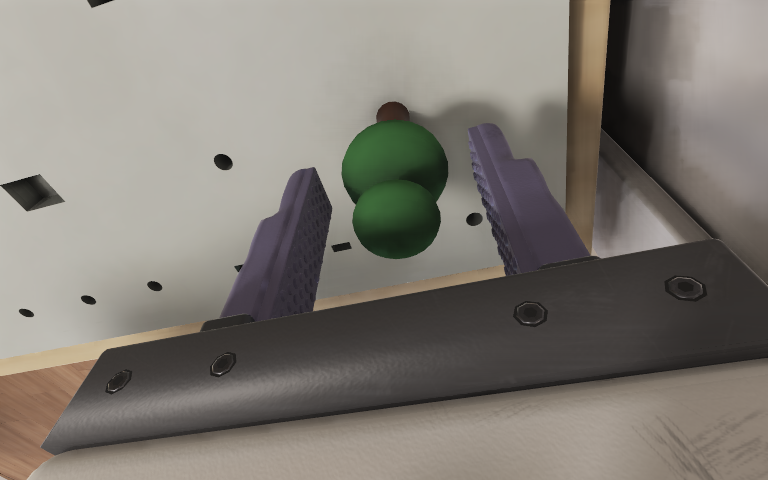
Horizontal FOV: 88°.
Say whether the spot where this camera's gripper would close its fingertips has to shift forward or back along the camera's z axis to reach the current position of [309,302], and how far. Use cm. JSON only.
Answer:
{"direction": "back", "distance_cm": 3.5}

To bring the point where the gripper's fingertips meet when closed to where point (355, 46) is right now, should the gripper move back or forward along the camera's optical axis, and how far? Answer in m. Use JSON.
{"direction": "forward", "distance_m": 0.020}

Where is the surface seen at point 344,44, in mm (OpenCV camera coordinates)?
(-17, -83, 170)

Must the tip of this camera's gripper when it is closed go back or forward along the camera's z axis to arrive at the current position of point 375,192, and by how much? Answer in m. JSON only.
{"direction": "back", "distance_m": 0.033}

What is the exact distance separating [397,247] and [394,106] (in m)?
0.09

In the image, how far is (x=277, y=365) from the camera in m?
0.06

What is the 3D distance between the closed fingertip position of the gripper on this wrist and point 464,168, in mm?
69

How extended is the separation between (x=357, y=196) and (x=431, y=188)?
27mm

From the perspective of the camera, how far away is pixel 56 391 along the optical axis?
194.7 centimetres

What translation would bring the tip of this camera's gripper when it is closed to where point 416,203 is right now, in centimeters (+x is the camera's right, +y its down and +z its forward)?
(0.5, 1.6, -3.5)

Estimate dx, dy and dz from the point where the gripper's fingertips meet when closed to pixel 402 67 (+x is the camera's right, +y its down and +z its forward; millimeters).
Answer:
(4, -50, 25)

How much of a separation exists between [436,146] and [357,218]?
4.1 cm

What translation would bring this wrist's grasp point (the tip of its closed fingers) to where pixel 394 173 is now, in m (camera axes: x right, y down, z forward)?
(-0.001, 0.004, -0.015)

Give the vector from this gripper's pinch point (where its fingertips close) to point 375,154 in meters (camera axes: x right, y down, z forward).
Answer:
(-0.007, -0.003, -0.016)

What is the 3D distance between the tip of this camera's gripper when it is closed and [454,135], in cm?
6.0

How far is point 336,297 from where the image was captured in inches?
11.75

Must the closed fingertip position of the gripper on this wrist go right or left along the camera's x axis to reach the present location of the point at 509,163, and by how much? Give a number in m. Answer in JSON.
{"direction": "right", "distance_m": 0.031}

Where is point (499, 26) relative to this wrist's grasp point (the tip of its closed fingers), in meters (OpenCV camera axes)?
(0.044, -0.062, 0.015)

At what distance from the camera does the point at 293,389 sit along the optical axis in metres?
0.06

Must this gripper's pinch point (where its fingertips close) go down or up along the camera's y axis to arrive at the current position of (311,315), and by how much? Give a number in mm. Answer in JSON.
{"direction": "down", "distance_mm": 39}
